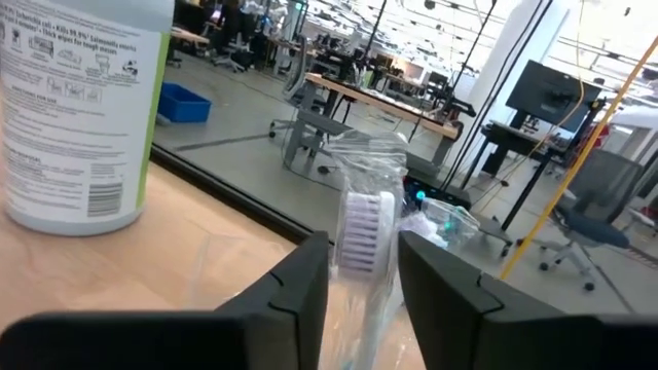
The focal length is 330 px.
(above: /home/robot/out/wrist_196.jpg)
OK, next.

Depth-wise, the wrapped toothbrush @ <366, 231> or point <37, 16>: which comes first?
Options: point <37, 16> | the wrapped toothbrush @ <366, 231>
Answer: the wrapped toothbrush @ <366, 231>
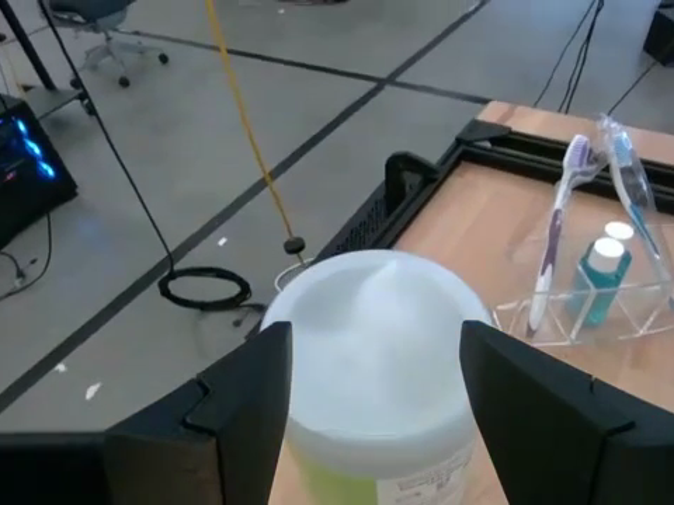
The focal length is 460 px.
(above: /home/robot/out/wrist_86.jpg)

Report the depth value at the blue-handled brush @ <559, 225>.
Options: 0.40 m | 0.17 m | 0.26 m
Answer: 0.40 m
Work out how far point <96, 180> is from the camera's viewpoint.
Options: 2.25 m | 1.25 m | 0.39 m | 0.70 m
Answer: 2.25 m
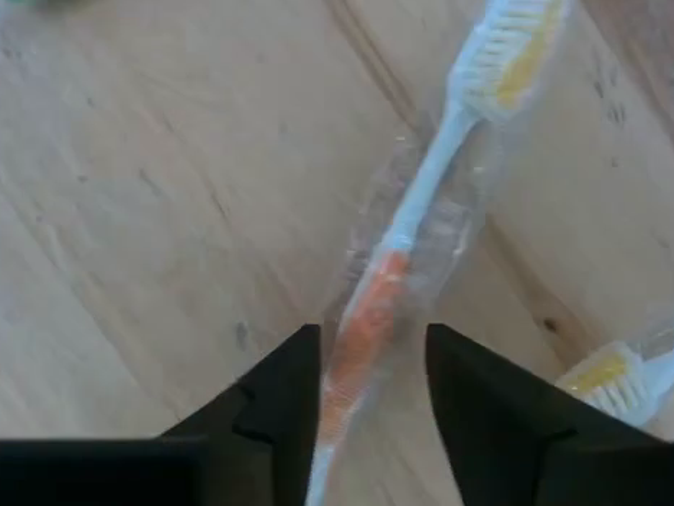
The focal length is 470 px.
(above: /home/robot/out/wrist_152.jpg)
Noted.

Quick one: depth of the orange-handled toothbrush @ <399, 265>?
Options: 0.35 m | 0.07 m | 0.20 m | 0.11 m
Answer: 0.11 m
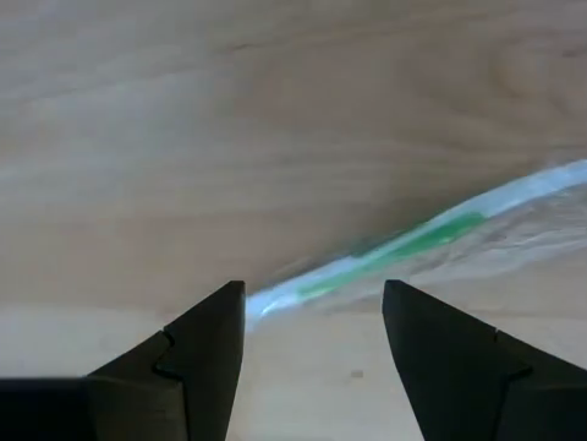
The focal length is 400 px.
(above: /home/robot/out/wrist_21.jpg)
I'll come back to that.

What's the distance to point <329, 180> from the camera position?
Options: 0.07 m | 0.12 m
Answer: 0.12 m
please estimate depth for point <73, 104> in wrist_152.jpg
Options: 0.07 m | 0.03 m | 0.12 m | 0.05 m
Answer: 0.12 m
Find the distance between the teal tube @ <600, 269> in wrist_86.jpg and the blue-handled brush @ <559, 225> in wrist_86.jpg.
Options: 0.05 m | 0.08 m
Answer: 0.05 m
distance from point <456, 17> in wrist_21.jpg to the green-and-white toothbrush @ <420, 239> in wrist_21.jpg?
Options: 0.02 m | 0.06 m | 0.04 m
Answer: 0.06 m
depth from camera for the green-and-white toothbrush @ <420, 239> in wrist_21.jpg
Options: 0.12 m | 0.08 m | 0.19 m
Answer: 0.12 m
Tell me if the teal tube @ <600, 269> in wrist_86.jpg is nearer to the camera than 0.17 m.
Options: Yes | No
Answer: No
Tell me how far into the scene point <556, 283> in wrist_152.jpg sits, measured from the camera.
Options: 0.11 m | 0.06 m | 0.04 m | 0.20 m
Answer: 0.11 m
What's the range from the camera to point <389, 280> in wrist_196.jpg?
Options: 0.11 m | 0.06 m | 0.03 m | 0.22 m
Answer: 0.11 m
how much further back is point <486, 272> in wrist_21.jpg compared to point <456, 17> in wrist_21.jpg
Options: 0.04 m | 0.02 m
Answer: 0.04 m
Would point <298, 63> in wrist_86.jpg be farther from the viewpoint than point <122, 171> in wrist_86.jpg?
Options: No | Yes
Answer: Yes
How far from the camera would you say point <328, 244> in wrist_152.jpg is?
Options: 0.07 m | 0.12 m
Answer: 0.12 m
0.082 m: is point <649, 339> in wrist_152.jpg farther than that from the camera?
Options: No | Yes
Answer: Yes
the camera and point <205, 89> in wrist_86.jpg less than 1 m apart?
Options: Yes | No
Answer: No
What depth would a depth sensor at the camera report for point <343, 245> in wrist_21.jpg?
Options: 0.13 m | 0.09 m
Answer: 0.13 m
